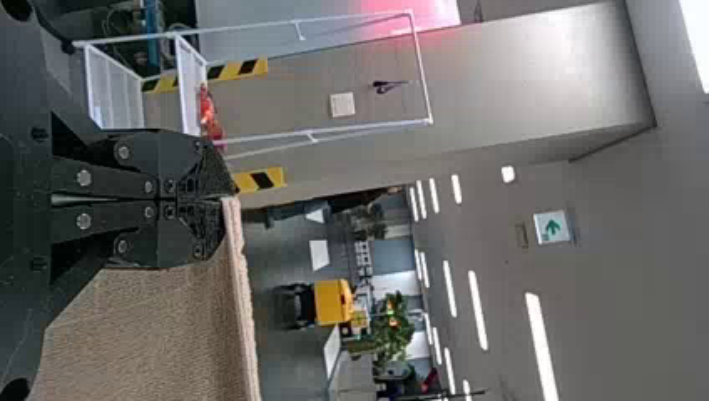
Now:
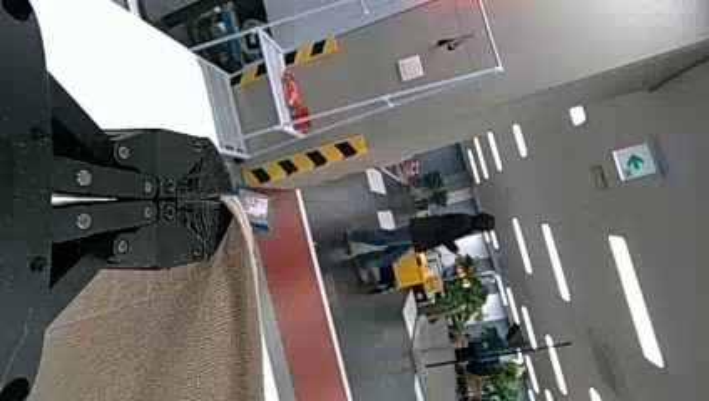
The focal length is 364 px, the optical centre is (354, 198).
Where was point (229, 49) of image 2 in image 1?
[148, 50]
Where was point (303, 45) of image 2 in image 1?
[233, 61]
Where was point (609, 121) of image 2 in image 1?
[534, 183]
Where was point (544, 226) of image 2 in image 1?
[470, 273]
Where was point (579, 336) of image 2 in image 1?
[493, 387]
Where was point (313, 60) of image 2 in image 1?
[239, 79]
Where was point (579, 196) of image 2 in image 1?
[503, 249]
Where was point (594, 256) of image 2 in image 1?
[512, 310]
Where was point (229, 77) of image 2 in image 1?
[142, 82]
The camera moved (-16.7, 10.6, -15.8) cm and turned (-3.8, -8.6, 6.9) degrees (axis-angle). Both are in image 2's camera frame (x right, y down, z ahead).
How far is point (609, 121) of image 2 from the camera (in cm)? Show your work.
Same point in image 1: (534, 183)
Lens distortion: small
Without the rotation = (534, 183) rotated by (3.8, 8.6, -6.9) degrees = (605, 129)
Disparity in y = 129 − 121 = 8 px, too small to triangulate
Depth by eye ≈ 309.2 cm
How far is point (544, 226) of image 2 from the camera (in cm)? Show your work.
Same point in image 1: (470, 273)
Lens distortion: small
Without the rotation = (470, 273) rotated by (3.8, 8.6, -6.9) degrees = (539, 234)
Disparity in y = 234 − 226 = 8 px, too small to triangulate
Depth by eye ≈ 588.3 cm
